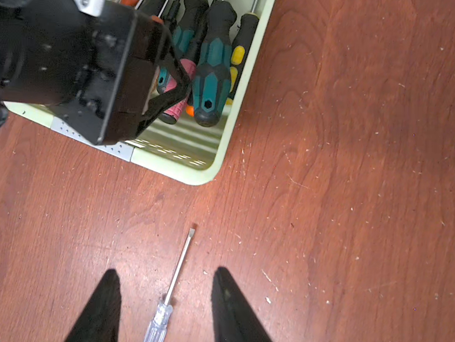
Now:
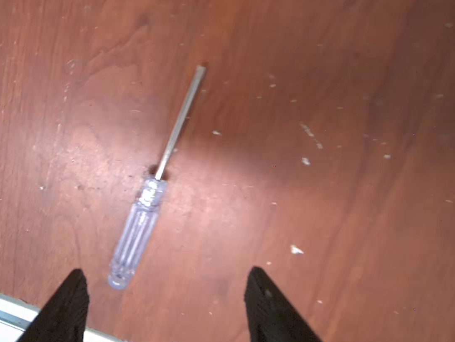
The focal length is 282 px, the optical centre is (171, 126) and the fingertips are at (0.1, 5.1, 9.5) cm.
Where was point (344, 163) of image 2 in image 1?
[297, 304]
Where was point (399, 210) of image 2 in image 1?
out of view
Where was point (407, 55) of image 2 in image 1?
[327, 227]
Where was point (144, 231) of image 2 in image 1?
out of view
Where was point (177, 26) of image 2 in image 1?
[179, 201]
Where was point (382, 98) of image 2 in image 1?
[315, 257]
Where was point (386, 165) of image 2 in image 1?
[328, 309]
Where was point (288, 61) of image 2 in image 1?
[249, 227]
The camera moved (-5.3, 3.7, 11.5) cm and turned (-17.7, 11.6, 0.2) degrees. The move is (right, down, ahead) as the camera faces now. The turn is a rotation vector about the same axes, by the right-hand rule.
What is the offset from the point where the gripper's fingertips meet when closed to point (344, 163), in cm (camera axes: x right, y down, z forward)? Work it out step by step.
Same point in image 1: (297, 304)
Lens distortion: small
Corrected for the turn = (297, 304) rotated by (17.7, -11.6, -0.2) degrees = (223, 192)
Shift in x = 223 − 344 = -121 px
Pixels from centre = 223 − 171 = 52 px
Depth = (focal length × move right − pixels from centre × move ahead) ÷ shift = (282 × (-5.3) − 52 × 11.5) ÷ (-121) = (-1494.6 − 598) ÷ (-121) = -2092.6 ÷ (-121) = 17.3 cm
Right of the camera ≈ 10.7 cm
Down from the camera ≈ 2.1 cm
From the fingertips = (right, down, depth) − fingertips = (10.7, 2.1, 17.3) − (0.1, 5.1, 9.5) = (10.6, -3.0, 7.8) cm
Between the fingers? no
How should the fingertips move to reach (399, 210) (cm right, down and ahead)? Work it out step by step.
Same point in image 1: out of view, so can't triangulate
Depth ≈ 17.5 cm
Right of the camera ≈ 14.2 cm
Down from the camera ≈ 4.9 cm
From the fingertips = (right, down, depth) − fingertips = (14.2, 4.9, 17.5) − (0.1, 5.1, 9.5) = (14.1, -0.2, 8.0) cm
Between the fingers? no
